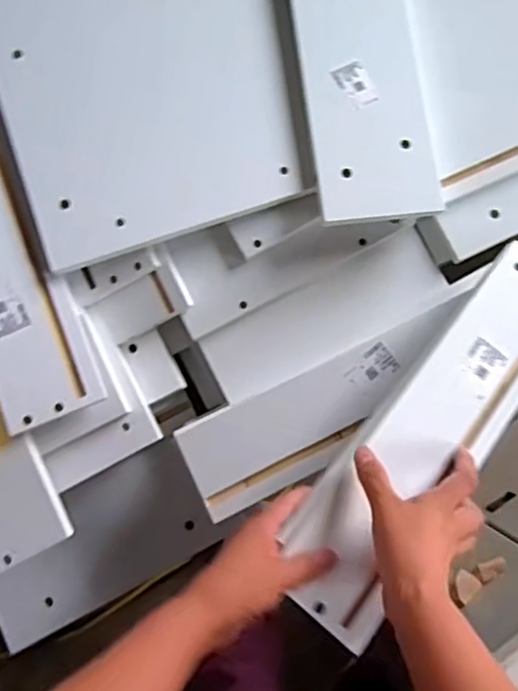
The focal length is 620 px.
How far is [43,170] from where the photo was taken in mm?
676

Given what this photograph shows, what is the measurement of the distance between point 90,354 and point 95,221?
14.3cm

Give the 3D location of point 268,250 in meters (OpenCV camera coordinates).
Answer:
(0.012, -0.111, 0.714)

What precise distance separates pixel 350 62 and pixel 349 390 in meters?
0.376

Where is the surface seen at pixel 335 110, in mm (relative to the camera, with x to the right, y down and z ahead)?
(86, -267, 680)

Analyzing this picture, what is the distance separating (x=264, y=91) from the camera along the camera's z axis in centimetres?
70.3

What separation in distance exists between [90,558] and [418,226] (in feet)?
1.888

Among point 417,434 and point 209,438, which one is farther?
point 209,438

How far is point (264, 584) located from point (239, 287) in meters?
0.332

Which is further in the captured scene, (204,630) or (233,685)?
(233,685)

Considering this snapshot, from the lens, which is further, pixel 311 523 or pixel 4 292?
pixel 4 292

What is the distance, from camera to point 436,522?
505mm

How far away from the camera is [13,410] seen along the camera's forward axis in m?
0.654

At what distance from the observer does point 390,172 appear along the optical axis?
67.7 cm

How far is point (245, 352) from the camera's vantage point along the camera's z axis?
0.737 metres

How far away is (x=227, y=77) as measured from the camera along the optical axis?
2.330 feet

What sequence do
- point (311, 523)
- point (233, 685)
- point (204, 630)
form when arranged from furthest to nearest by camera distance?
point (233, 685), point (311, 523), point (204, 630)

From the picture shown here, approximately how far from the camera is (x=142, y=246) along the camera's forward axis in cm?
68.5

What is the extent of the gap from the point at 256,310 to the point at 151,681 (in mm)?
389

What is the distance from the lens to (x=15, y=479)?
66.8 cm

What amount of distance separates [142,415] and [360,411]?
243 mm

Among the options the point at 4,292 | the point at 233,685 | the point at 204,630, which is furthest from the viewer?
the point at 233,685

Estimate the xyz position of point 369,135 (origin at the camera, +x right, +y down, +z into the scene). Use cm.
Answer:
(12.5, -23.8, 68.0)
